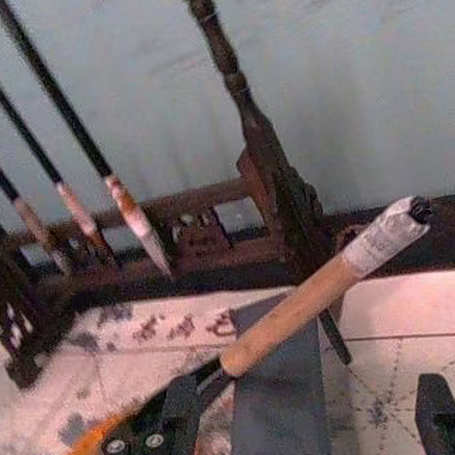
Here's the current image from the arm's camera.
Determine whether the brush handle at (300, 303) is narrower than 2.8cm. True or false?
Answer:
true
